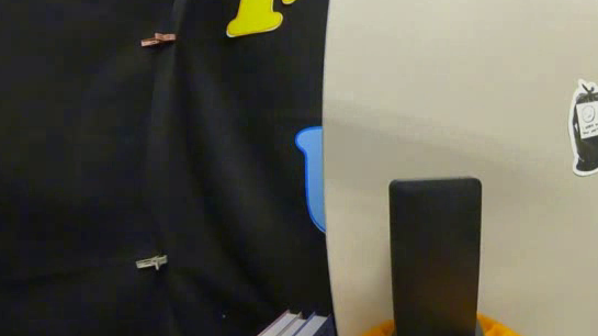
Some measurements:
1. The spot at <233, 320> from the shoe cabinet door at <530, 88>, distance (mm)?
About 980 mm
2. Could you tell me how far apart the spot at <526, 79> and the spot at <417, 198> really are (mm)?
About 86 mm
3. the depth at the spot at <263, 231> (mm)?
About 887 mm
